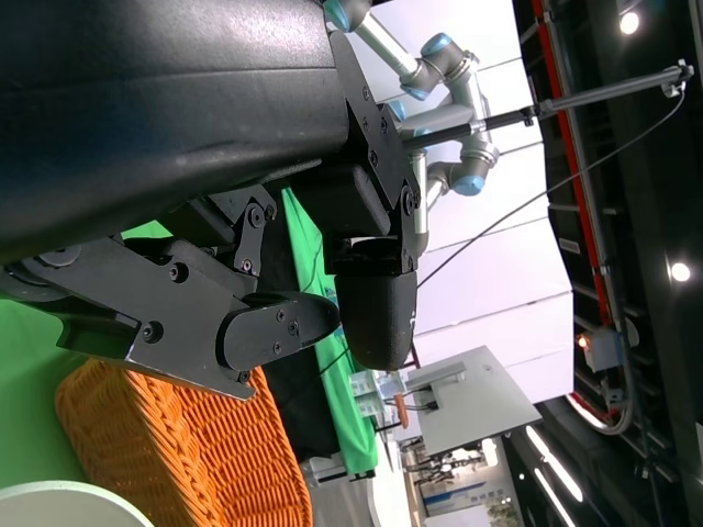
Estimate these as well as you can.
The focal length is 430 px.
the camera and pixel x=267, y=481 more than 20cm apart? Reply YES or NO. YES
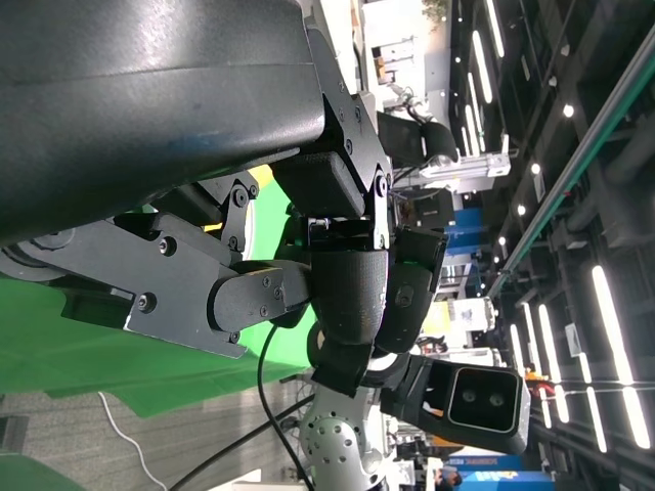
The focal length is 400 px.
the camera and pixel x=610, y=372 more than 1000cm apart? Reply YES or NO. NO
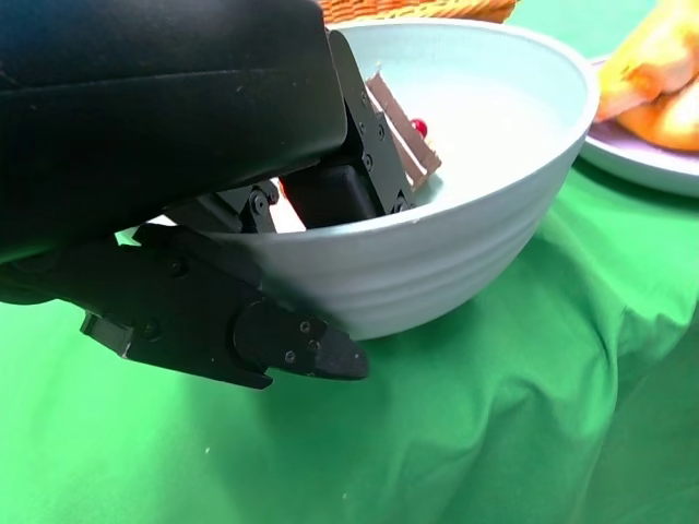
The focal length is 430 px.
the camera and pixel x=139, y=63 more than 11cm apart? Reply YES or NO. NO
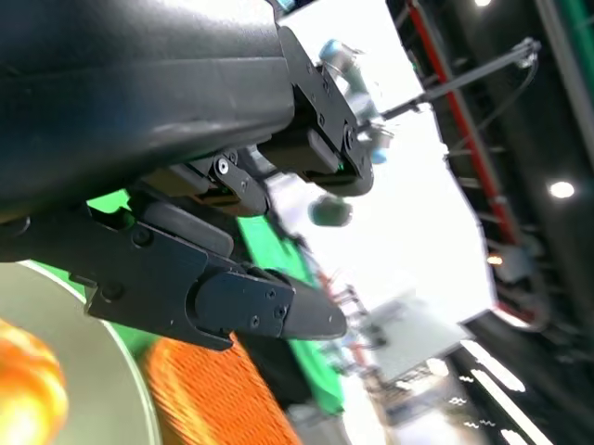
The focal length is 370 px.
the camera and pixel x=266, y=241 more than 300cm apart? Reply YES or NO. NO
